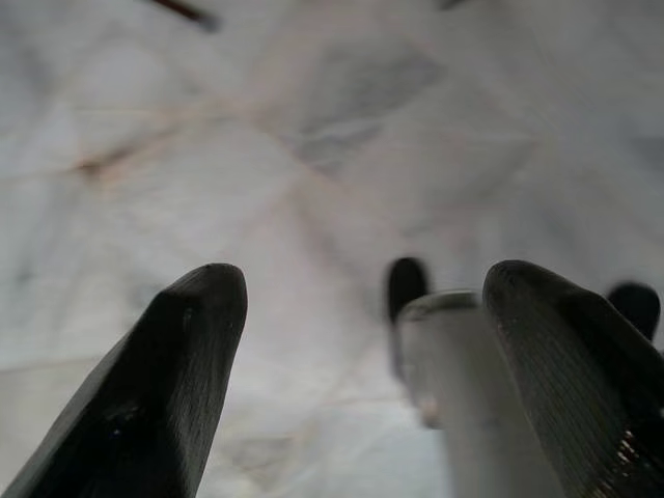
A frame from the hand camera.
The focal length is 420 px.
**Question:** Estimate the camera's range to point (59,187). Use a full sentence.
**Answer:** In this image, the depth of point (59,187) is roughly 30.1in.

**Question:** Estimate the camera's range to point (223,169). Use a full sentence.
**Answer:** In this image, the depth of point (223,169) is roughly 28.5in.

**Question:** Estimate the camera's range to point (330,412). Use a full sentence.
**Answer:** In this image, the depth of point (330,412) is roughly 26.4in.

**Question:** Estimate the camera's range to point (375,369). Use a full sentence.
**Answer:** In this image, the depth of point (375,369) is roughly 26.0in.

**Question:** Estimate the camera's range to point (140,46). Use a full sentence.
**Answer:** In this image, the depth of point (140,46) is roughly 29.9in.

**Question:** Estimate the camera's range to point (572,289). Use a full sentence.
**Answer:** In this image, the depth of point (572,289) is roughly 3.1in.

